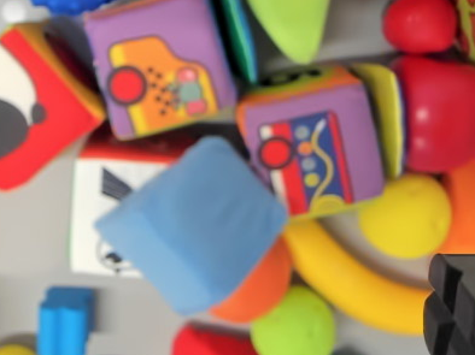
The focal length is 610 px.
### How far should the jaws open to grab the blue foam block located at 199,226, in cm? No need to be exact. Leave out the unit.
9

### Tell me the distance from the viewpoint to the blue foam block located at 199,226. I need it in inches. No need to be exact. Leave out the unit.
14

